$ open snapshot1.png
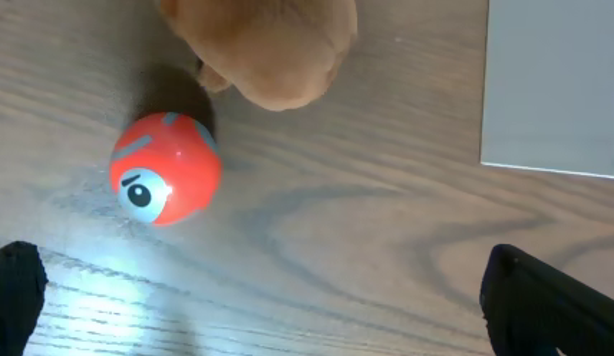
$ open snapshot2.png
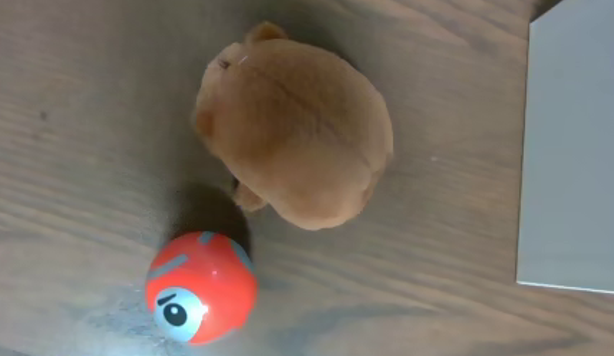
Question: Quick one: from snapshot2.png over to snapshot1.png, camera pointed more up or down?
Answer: Down

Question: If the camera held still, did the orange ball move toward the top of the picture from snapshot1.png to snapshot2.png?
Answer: No

